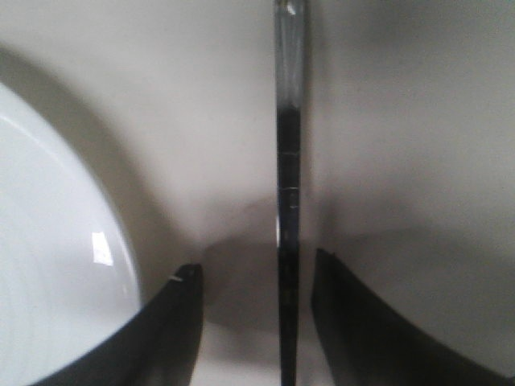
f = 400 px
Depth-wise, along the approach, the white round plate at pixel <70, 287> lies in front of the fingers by 10 mm.
